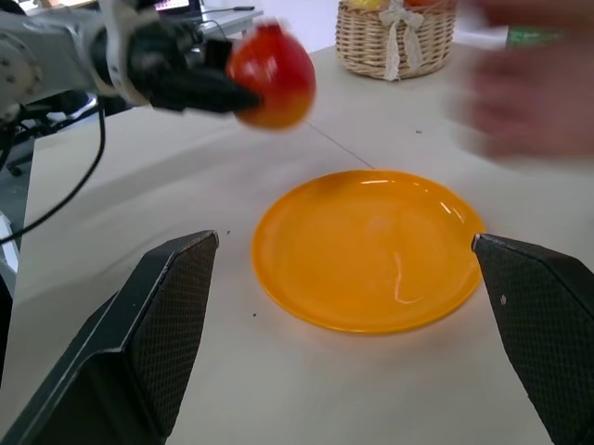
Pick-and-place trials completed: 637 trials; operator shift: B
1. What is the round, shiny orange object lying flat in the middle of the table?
It is an orange plate.
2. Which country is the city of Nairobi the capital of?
Nairobi is the capital of Kenya.
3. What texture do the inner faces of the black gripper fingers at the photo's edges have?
A fine, grid-like texture
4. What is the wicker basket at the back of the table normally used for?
Holding or carrying things
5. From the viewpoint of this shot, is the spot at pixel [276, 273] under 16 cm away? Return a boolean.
false
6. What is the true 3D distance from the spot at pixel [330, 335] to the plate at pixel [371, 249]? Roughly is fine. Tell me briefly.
Looks like 9 cm.
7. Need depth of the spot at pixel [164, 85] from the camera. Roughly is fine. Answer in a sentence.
I'd estimate 26 cm.
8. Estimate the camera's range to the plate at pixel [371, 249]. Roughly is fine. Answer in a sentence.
Its depth is about 32 cm.
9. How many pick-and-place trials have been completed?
637 trials
